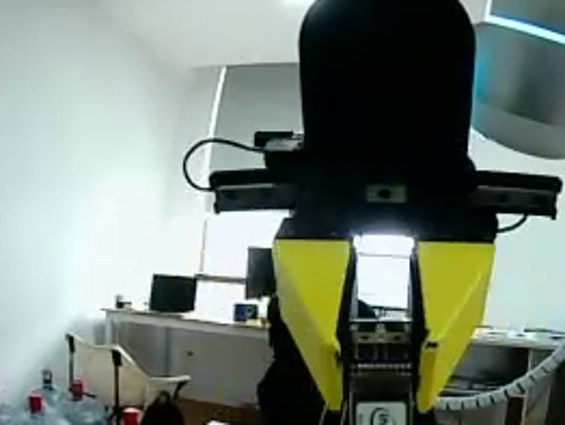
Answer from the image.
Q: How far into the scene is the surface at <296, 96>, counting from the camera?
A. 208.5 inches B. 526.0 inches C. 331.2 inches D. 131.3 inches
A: D.
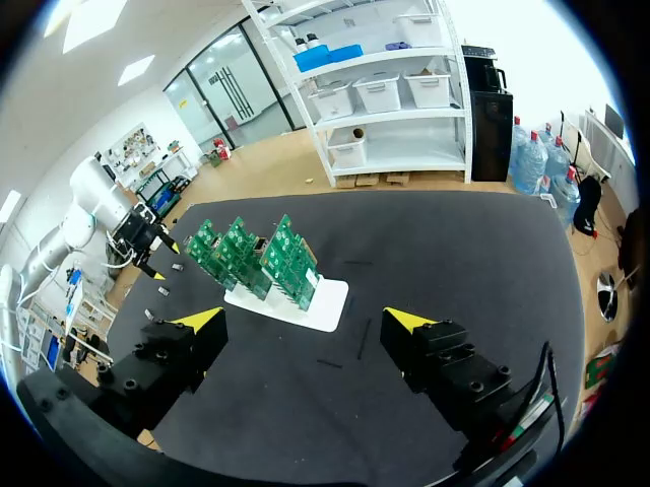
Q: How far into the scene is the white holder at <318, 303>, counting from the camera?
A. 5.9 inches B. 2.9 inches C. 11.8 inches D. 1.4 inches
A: C.
